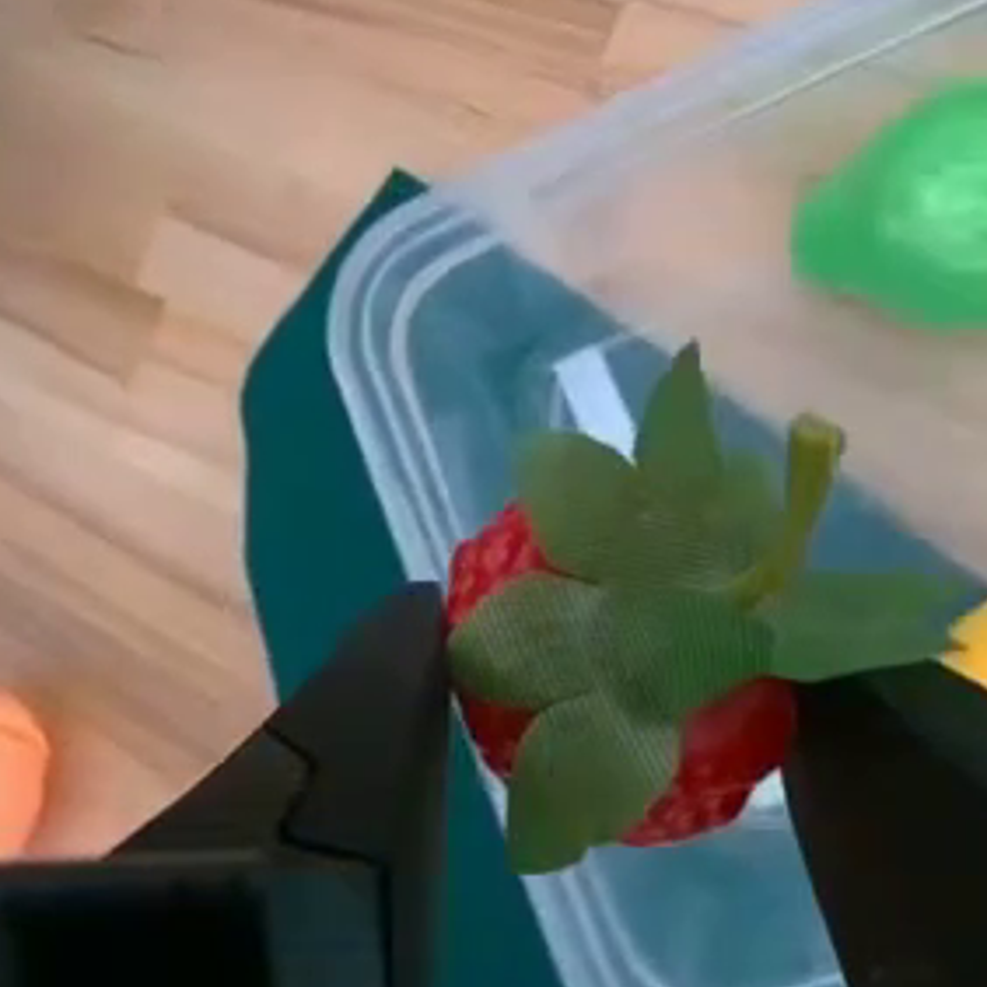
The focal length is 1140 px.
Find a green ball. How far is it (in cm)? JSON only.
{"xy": [957, 201], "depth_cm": 21.5}
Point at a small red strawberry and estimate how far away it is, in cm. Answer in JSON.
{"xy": [628, 729], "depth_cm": 8.7}
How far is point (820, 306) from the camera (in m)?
0.267
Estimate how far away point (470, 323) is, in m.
0.271
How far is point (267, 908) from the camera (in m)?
0.038
